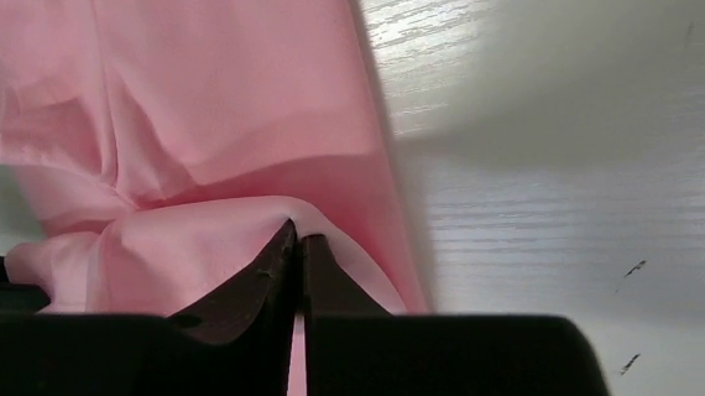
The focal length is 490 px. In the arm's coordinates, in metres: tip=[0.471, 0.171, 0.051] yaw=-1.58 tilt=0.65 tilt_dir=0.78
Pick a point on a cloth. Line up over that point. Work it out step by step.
Cloth: pixel (151, 31)
Spot straight below the gripper: (341, 195)
Gap right in the picture ≈ -0.078 m
Gap up in the picture ≈ 0.051 m
Picture right, in the arm's axes = (cos(yaw), sin(yaw)) = (cos(-1.58), sin(-1.58)) = (-0.009, -1.000)
Picture up, in the arm's axes = (-sin(yaw), cos(yaw)) = (1.000, -0.009)
Move = gap right × picture right + gap up × picture up = -0.078 × (-0.009, -1.000) + 0.051 × (1.000, -0.009) = (0.052, 0.078) m
New position = tip + move = (0.471, 0.171) + (0.052, 0.078) = (0.523, 0.249) m
Length of the move = √(0.052² + 0.078²) = 0.094 m
Lined up already (within 0.02 m)? 0.094 ≥ 0.02, so no
